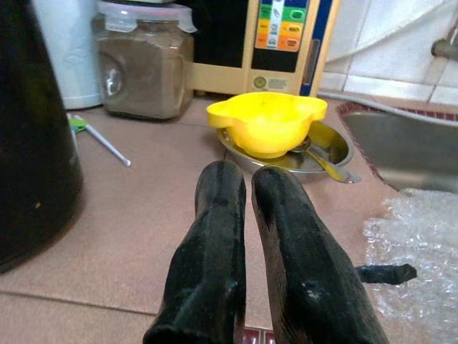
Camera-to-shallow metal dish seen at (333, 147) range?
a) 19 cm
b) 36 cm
b)
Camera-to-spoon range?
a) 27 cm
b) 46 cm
a)
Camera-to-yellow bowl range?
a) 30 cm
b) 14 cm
a)
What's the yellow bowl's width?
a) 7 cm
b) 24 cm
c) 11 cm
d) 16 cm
c)
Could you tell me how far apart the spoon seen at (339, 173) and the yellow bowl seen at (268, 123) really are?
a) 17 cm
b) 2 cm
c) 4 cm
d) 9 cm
d)
